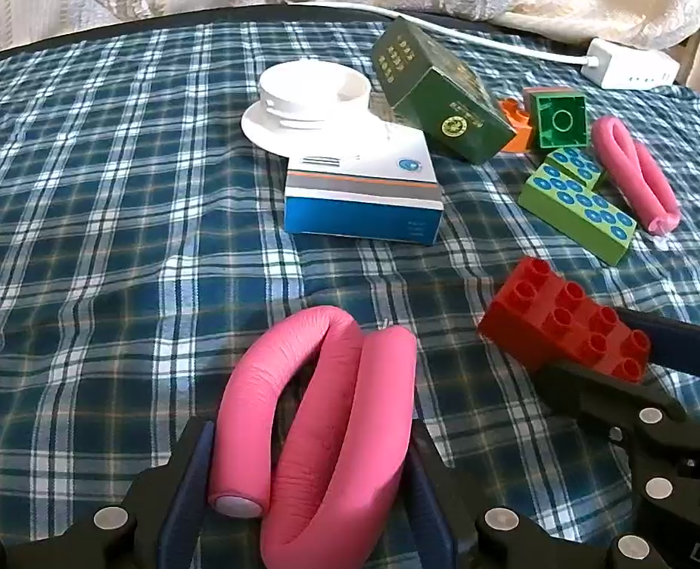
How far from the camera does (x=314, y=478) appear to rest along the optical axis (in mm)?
104

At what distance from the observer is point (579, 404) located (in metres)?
0.134

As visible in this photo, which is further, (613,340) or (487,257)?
(487,257)

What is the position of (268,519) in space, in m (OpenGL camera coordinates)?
(-0.018, -0.055, -0.099)

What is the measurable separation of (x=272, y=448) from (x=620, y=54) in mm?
466

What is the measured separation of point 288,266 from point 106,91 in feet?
0.666

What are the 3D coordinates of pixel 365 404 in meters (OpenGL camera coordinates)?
(0.004, -0.028, -0.108)

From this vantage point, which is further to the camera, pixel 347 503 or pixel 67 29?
pixel 67 29

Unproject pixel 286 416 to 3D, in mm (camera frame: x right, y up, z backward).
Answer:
(-19, -39, -133)

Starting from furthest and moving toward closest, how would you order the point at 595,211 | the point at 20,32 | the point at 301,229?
the point at 20,32 → the point at 595,211 → the point at 301,229

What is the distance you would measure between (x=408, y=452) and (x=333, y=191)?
110mm

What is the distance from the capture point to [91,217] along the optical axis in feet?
0.599

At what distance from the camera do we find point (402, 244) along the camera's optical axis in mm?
194

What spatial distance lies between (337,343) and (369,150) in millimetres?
103

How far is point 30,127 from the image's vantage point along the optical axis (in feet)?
0.750

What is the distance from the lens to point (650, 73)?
0.405 meters

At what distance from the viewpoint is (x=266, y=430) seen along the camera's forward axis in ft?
0.376

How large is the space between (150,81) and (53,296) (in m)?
0.187

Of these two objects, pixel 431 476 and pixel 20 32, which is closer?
pixel 431 476

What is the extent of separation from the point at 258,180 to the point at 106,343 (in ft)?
0.337

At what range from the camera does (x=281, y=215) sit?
0.635 feet

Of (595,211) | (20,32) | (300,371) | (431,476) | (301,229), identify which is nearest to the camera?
(431,476)

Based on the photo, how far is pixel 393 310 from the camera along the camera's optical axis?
168mm
